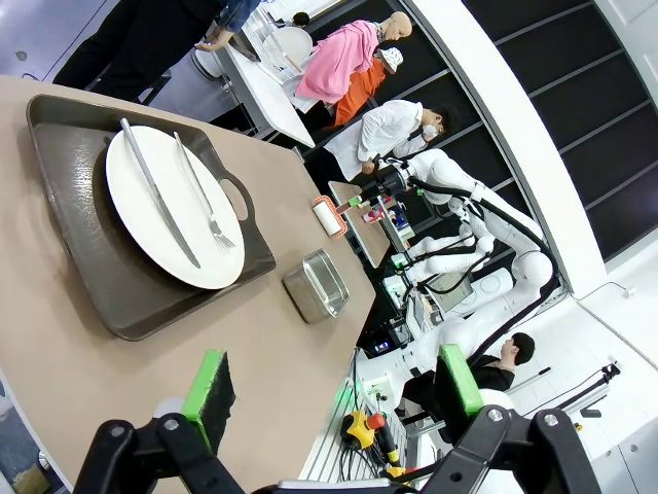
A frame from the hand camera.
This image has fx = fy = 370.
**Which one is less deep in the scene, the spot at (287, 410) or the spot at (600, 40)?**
The spot at (287, 410), I think.

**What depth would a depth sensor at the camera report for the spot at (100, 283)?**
I'd estimate 31.5 cm.

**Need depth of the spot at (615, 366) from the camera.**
64.7 cm, roughly.

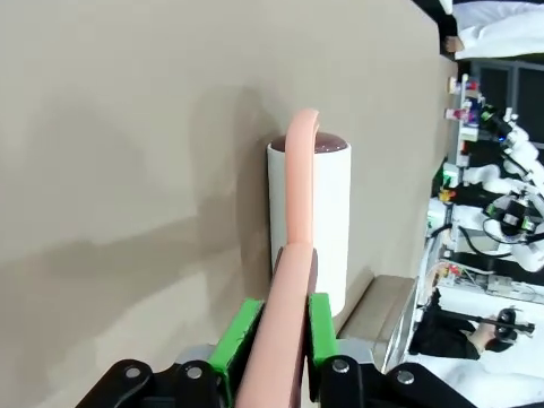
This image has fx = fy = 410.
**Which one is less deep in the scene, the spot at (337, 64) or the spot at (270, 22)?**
The spot at (270, 22), I think.

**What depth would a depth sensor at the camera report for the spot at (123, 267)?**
I'd estimate 14.5 cm.

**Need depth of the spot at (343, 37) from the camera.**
30.2 cm, roughly.

